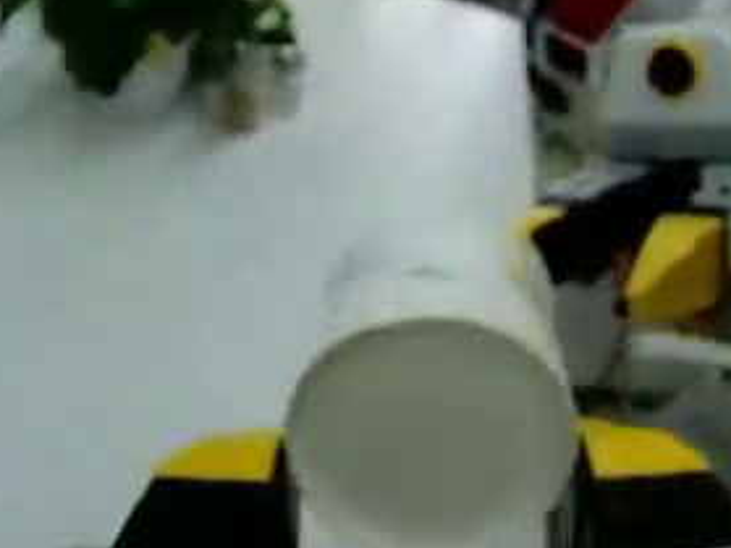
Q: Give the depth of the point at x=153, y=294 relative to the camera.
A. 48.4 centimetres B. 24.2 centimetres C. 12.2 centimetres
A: A. 48.4 centimetres
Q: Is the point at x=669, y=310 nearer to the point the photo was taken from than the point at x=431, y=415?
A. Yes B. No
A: B. No
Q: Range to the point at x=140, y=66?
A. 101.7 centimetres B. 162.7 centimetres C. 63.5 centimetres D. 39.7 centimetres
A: C. 63.5 centimetres
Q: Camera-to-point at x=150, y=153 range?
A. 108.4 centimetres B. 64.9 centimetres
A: B. 64.9 centimetres
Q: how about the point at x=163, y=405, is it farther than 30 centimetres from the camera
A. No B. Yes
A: B. Yes
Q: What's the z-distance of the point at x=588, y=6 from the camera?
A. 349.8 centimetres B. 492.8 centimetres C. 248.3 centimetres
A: C. 248.3 centimetres
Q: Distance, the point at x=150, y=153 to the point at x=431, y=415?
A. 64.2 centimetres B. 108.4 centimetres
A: A. 64.2 centimetres
